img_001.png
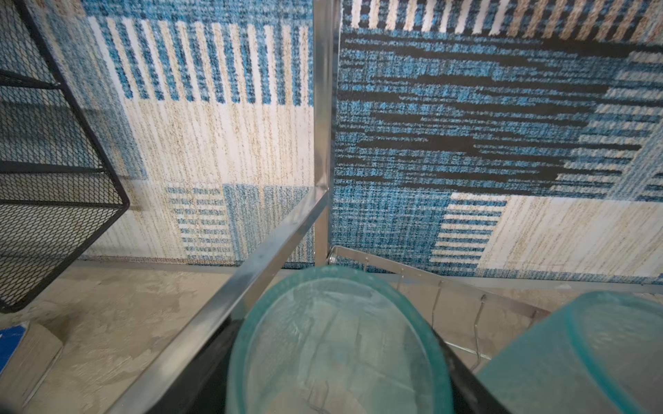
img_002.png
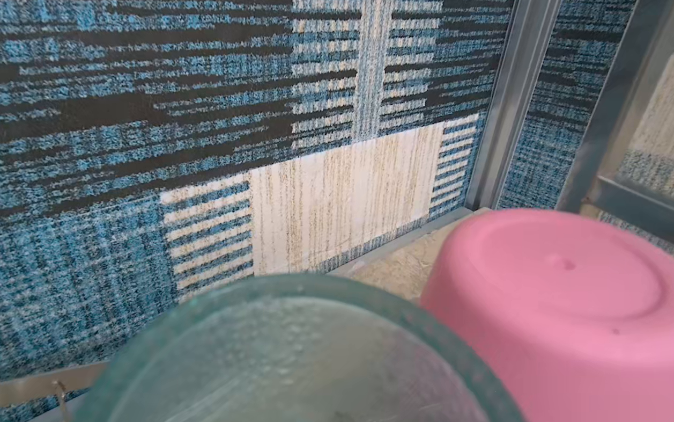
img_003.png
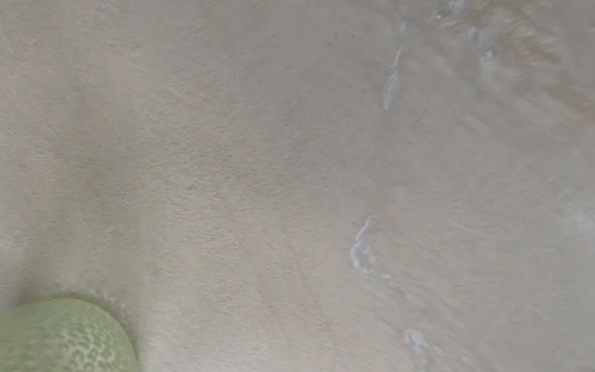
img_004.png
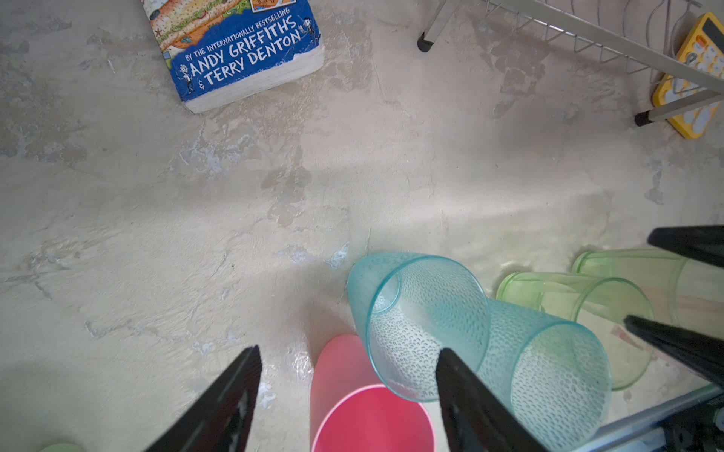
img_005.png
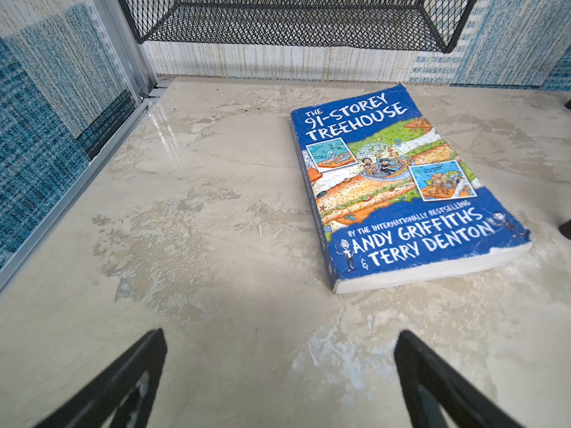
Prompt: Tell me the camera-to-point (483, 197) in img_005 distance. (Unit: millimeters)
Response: 184

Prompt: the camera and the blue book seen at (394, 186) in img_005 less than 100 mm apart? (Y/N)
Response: N

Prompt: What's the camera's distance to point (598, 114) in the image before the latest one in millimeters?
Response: 318

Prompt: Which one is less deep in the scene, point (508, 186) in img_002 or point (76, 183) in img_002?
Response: point (76, 183) in img_002

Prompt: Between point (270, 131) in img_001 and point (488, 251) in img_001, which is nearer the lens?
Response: point (270, 131) in img_001

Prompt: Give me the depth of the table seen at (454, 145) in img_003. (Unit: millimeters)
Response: 172

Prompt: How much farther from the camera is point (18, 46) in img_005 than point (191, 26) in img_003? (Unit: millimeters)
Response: 76

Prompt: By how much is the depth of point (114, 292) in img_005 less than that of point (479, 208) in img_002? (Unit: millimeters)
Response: 350

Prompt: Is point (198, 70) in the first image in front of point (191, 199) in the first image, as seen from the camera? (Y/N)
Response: Y

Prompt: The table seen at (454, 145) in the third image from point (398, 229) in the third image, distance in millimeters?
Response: 29

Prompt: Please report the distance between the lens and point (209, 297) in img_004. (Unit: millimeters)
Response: 231

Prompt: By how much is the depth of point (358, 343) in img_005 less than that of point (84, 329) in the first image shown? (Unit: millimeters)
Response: 74

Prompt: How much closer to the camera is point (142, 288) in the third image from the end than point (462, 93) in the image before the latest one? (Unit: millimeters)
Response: 124

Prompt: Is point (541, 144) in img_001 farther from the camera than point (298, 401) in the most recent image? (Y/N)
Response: Y

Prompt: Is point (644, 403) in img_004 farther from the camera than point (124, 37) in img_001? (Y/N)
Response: Y

